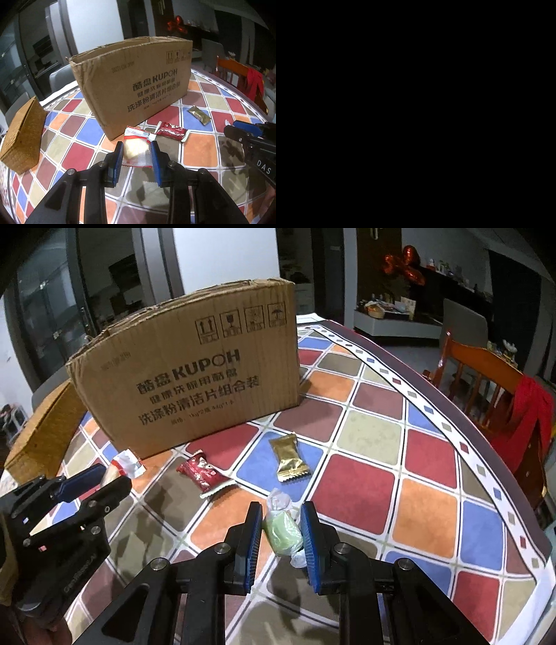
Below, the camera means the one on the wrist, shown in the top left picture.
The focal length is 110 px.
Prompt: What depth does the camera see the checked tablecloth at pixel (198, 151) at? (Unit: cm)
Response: Approximately 15.5 cm

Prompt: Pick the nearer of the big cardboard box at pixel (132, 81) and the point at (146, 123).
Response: The big cardboard box at pixel (132, 81)

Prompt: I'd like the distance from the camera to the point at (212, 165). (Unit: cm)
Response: Approximately 13.1 cm

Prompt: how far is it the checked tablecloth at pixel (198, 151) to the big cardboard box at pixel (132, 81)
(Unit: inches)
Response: Approximately 6.2 in

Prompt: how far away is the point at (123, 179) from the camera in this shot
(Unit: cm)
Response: Approximately 14.3 cm

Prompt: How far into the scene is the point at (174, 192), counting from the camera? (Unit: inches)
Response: Approximately 1.8 in

